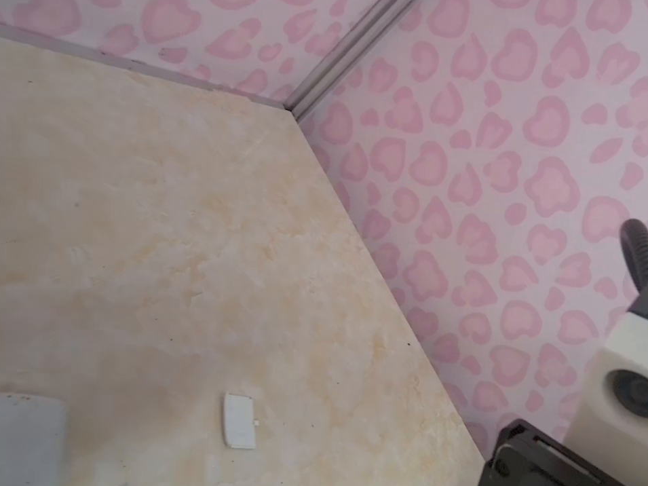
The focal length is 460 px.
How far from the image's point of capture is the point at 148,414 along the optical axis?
1.312 ft

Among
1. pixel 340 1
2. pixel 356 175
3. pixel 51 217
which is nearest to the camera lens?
pixel 51 217

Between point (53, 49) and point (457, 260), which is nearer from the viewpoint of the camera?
point (53, 49)

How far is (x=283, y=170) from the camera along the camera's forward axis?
75.2 centimetres

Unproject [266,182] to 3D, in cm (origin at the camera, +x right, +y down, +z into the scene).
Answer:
(-7.3, -7.6, 70.1)

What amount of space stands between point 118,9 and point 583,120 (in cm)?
62.2

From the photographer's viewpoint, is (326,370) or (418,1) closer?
(326,370)

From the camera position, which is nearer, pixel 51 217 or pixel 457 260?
pixel 51 217

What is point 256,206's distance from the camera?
65.6cm

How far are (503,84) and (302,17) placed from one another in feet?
1.058

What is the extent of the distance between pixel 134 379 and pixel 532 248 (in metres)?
0.594

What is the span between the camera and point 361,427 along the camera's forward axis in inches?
21.91

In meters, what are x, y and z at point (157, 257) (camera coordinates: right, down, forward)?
(-0.157, 0.018, 0.498)

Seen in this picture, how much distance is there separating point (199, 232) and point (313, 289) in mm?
164

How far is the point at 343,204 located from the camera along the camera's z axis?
35.58 inches

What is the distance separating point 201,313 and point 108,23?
13.35 inches

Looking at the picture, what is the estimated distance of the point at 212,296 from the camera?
51.6 cm

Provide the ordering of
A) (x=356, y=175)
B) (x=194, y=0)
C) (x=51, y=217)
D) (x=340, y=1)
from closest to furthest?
(x=51, y=217) → (x=194, y=0) → (x=340, y=1) → (x=356, y=175)

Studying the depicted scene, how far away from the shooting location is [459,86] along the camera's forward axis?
30.04 inches

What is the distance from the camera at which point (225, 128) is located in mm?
702

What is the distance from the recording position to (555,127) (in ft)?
2.239

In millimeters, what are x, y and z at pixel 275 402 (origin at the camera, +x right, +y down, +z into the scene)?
(-48, 160, 490)

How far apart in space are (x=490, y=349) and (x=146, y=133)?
1.953 feet
